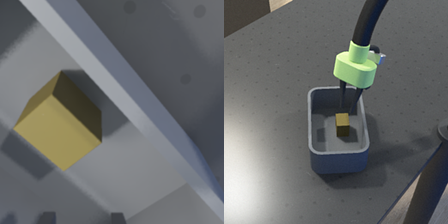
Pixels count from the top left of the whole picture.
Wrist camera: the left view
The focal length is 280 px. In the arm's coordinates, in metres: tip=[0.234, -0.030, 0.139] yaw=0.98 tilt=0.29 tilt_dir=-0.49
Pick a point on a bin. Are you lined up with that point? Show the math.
Bin: pixel (1, 181)
Spot straight below the gripper: (87, 150)
Error right in the image ≈ -0.074 m
Error up in the image ≈ -0.052 m
Image right, in the arm's axes = (cos(yaw), sin(yaw)) = (cos(0.98), sin(0.98)) = (0.557, 0.830)
Image up, in the arm's axes = (-sin(yaw), cos(yaw)) = (-0.830, 0.557)
Move = error right * image right + error up * image up = -0.074 * (0.557, 0.830) + (-0.052) * (-0.830, 0.557) = (0.002, -0.090) m
Target = tip + move = (0.234, -0.030) + (0.002, -0.090) = (0.236, -0.120) m
Distance to move = sqrt(0.002^2 + (-0.090)^2) = 0.090 m
Lined up (within 0.02 m)? 0.090 >= 0.02, so no
